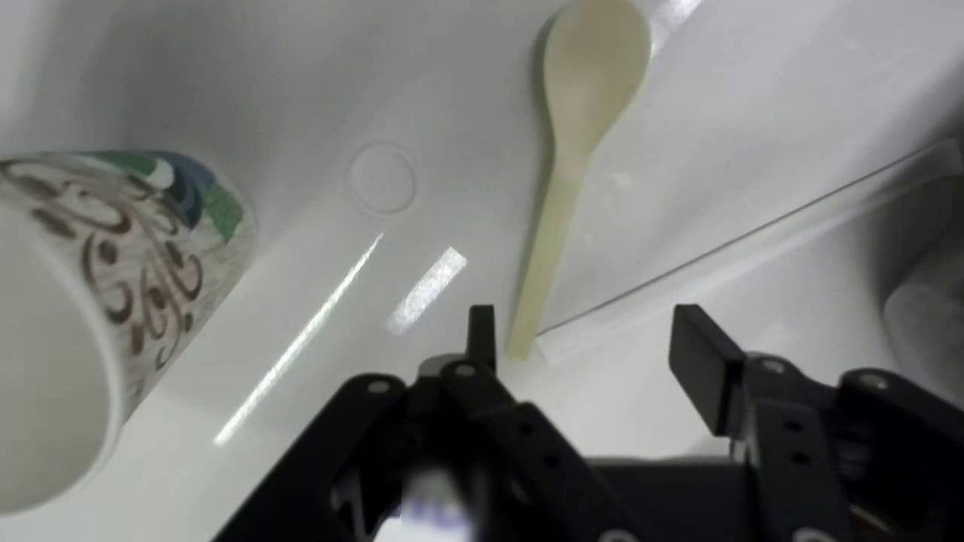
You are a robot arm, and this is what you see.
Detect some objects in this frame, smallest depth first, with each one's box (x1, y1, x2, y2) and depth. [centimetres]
- patterned paper cup: [0, 151, 255, 515]; 12.5 cm
- beige plastic spoon: [506, 0, 650, 359]; 19.7 cm

